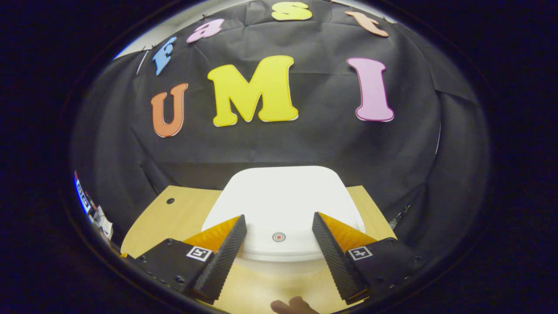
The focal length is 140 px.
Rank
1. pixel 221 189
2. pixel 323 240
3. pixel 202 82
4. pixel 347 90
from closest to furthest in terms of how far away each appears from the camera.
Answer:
1. pixel 323 240
2. pixel 347 90
3. pixel 202 82
4. pixel 221 189

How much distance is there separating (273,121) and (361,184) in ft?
1.690

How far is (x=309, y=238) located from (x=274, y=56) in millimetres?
607

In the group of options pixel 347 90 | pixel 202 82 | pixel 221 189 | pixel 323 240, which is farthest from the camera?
pixel 221 189

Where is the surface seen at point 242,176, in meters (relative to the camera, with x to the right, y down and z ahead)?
(-0.075, 0.033, 0.268)

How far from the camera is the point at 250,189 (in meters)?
0.233

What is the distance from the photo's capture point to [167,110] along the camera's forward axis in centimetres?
48.8

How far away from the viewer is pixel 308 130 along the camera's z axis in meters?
0.500

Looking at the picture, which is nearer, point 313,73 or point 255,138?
point 313,73

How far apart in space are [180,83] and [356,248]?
811 millimetres

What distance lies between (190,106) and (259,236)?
2.090 ft

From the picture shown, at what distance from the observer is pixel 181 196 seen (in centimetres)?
61.4

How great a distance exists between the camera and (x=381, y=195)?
579 mm

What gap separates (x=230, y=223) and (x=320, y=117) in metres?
0.473

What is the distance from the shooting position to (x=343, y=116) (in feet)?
1.470

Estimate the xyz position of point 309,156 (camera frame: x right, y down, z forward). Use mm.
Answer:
(117, -23, 541)

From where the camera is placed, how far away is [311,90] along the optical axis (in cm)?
43.2

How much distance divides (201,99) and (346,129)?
608 mm

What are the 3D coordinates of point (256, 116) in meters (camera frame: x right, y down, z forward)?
(-0.089, -0.194, 0.497)

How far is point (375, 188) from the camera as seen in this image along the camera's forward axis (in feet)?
1.885

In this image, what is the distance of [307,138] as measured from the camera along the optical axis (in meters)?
0.514

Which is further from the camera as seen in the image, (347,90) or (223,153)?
(223,153)

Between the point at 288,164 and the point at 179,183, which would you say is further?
the point at 179,183
